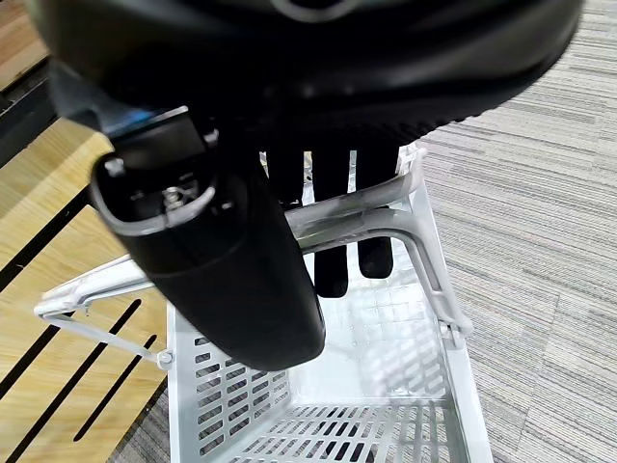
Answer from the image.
Which of the two, the point at (x=387, y=307) or the point at (x=543, y=404), is further from the camera?
The point at (x=543, y=404).
what depth is the point at (x=365, y=195) at
(in metres)
0.097 m.
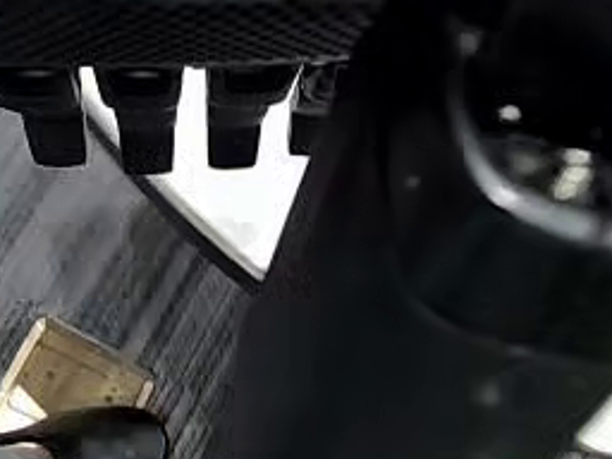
what depth is the point at (x=352, y=357) at
(in metres)
0.068 m.
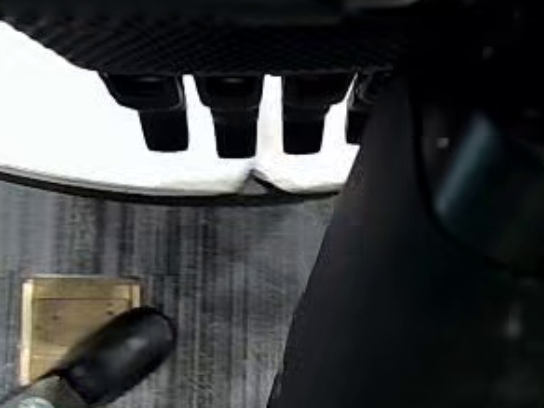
what depth is the point at (x=194, y=27) at
(in metres)
0.064 m.
